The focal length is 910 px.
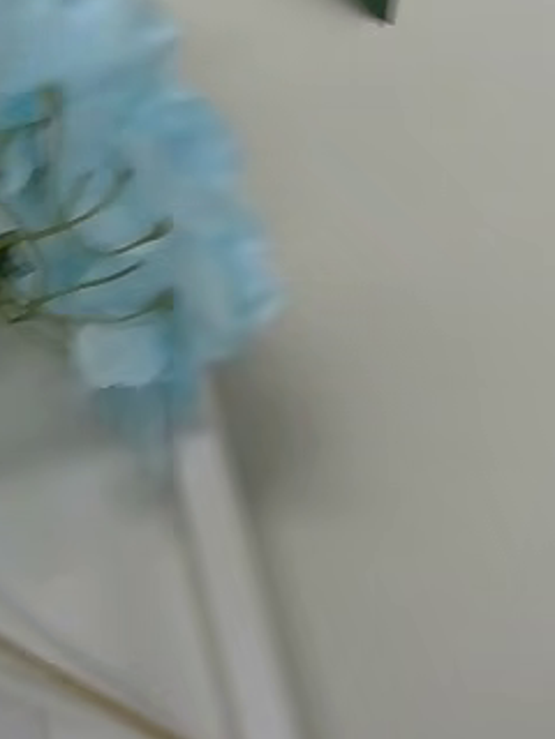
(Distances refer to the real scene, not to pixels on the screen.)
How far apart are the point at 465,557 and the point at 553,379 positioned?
7.5 cm

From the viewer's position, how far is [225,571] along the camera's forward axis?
0.271m

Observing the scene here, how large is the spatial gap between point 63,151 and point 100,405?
0.333 ft

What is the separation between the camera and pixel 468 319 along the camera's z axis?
1.123 ft

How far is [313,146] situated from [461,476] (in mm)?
142

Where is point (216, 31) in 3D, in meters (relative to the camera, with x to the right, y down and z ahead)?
(-0.026, -0.145, 0.374)

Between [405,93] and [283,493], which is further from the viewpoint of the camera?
[405,93]

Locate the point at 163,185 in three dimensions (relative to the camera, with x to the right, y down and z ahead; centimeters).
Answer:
(-3.0, -4.9, 23.8)

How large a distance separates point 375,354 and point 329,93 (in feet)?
0.379

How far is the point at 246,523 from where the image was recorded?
312 millimetres

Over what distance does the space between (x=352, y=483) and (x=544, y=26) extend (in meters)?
0.226

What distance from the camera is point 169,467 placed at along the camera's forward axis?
0.304m

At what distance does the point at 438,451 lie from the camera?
325 millimetres

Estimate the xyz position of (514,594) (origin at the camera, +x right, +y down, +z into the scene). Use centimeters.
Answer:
(7.9, 7.5, 31.2)

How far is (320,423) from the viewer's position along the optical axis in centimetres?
32.4

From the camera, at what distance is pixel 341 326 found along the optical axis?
337 mm

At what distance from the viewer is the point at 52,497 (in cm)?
30.0

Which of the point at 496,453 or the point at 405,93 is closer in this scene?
the point at 496,453

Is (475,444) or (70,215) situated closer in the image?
(70,215)

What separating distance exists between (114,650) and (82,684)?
0.044ft

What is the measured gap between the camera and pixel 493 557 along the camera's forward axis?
31.5cm

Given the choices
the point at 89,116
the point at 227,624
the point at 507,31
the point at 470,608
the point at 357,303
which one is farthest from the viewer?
the point at 507,31

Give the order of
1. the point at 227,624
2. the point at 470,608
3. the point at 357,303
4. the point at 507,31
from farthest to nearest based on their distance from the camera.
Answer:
the point at 507,31
the point at 357,303
the point at 470,608
the point at 227,624
